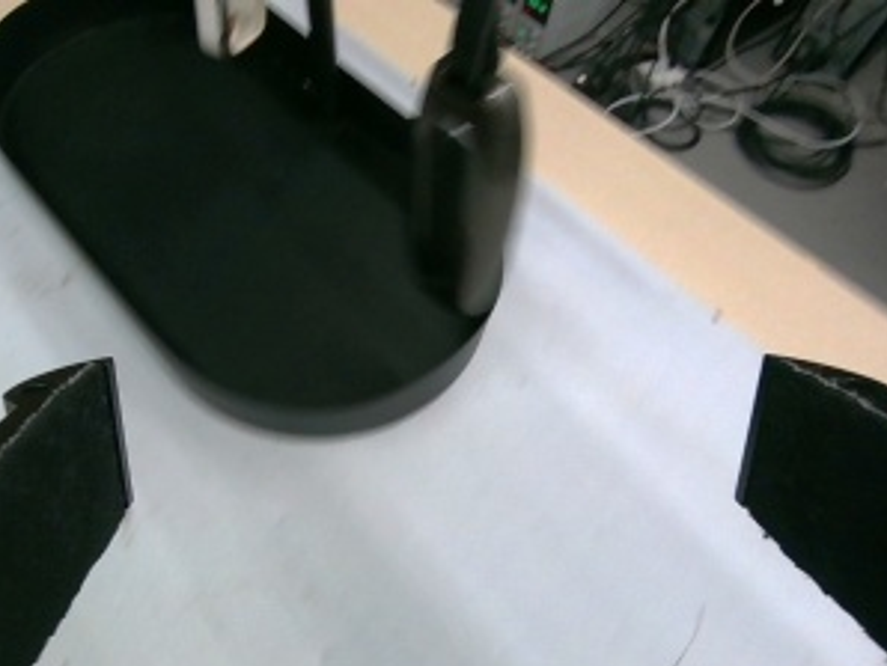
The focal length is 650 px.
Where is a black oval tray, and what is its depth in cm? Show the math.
Position in the image: (224, 194)
Opposite edges: (120, 287), (364, 91)
Span in the image = sqrt((364 - 120)**2 + (287 - 91)**2) = 313 px
Actual span ~ 14.8 cm
Depth = focal length * actual span / span in the image = 650 * 14.8 / 313 = 30.7 cm
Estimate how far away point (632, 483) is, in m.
0.25
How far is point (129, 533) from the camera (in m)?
0.23
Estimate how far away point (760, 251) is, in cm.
32.9
